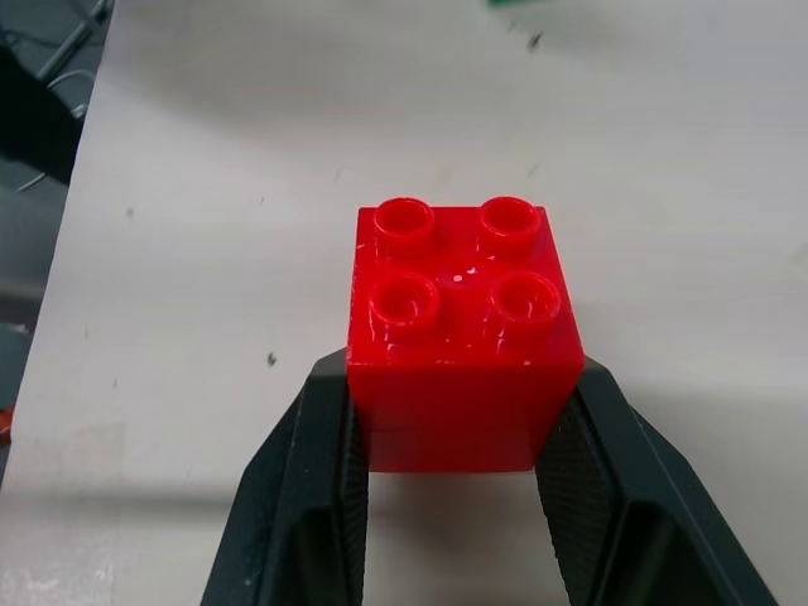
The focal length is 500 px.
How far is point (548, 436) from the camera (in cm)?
7.9
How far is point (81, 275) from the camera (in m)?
0.132
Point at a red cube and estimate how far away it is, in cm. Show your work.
Location: (467, 352)
Edges: (349, 334), (577, 334)
Size in pixels = 577 - 349 = 228 px
Real size: about 3.2 cm
Distance from the camera = focal length * real size / size in pixels = 500 * 3.2 / 228 = 7.0 cm
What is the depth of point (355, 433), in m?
0.071
